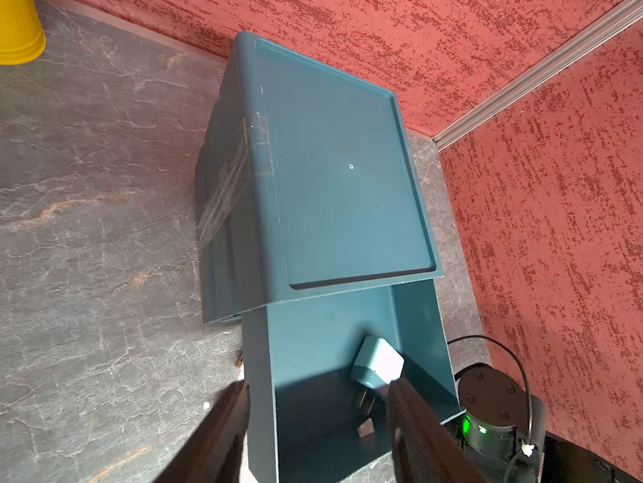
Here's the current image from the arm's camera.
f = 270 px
For point 76,19 and point 316,194, which is farther from the camera? -> point 76,19
Hey, which is nearer the camera, point 390,198 or point 12,90? -> point 390,198
Judging from the image, how far is point 433,76 from point 316,194? Roughly is fine. -> 23 inches
Along the viewing direction, how far away is point 10,328? Roughly is fine. -> 10 inches
How far from the camera would you say point 509,19 is? Roughly is fine. -> 20 inches
how far away is point 433,76 from the camera in this shot
Roughly is fine. -> 24 inches
Point 10,328 from point 509,19, distance? Roughly is fine. -> 33 inches
